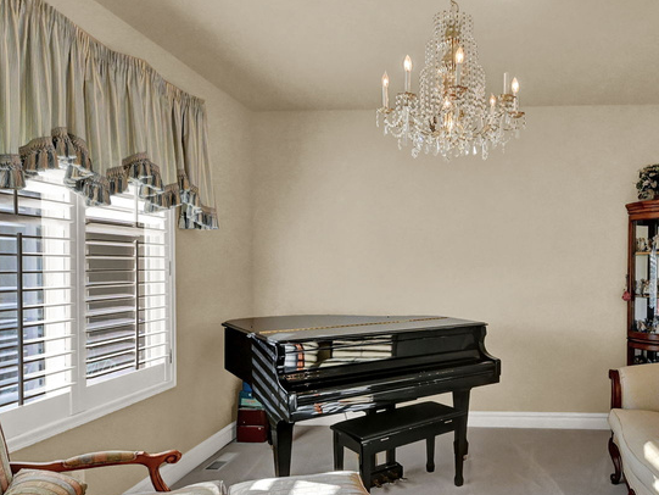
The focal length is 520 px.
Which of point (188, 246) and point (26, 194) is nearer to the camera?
point (26, 194)

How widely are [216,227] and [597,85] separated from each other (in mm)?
2901

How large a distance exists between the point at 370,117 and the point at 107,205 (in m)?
2.27

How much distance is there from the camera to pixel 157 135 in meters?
3.25

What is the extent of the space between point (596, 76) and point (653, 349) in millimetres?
2070

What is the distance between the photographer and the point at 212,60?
3686 mm

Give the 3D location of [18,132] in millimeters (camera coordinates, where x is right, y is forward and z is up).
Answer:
(-1161, 2391, 438)

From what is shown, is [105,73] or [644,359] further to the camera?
[644,359]

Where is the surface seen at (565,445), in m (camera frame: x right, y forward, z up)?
(1.79, 3.60, -1.51)

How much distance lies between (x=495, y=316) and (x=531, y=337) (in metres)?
0.35

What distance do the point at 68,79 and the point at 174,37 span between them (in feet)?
2.88

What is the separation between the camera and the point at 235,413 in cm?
441

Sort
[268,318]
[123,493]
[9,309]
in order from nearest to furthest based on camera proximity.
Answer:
[9,309] → [123,493] → [268,318]

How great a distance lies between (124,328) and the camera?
3235mm

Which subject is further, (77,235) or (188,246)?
(188,246)

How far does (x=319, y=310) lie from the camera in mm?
4525

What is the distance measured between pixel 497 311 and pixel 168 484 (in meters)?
2.66

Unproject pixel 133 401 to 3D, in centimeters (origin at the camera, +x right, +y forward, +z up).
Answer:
(-105, 321, -88)

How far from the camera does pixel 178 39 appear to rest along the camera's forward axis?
341 centimetres

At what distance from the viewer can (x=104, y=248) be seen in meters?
3.14

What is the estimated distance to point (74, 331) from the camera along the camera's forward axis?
9.44ft

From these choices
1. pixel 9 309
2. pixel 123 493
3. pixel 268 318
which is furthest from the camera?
pixel 268 318

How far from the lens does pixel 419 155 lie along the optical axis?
14.4 feet
